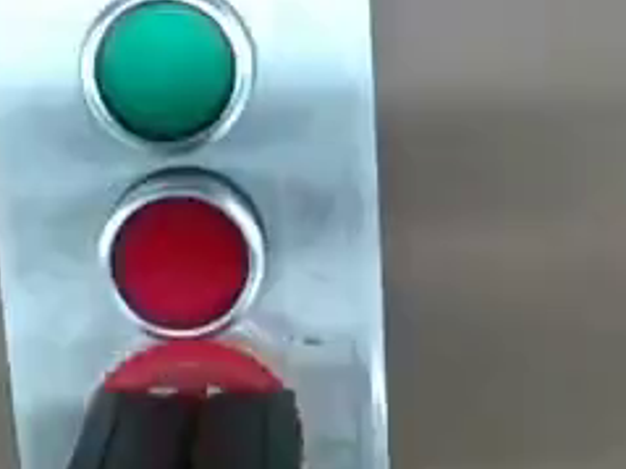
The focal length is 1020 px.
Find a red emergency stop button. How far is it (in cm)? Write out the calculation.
Position in the image: (189, 370)
Edge pixels: (116, 368), (265, 368)
Size in pixels = 265 - 116 = 149 px
Actual size ≈ 2.6 cm
Distance from the camera = focal length * actual size / size in pixels = 1020 * 2.6 / 149 = 17.8 cm
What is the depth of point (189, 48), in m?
0.17
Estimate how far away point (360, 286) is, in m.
0.19
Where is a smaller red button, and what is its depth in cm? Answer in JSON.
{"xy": [179, 263], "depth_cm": 17.5}
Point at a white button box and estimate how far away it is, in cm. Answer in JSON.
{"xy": [307, 93], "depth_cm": 18.1}
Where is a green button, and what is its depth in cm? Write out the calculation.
Position in the image: (163, 66)
Edge pixels: (95, 70), (237, 70)
Size in pixels = 237 - 95 = 142 px
Actual size ≈ 2.4 cm
Distance from the camera = focal length * actual size / size in pixels = 1020 * 2.4 / 142 = 17.2 cm
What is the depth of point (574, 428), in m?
0.26
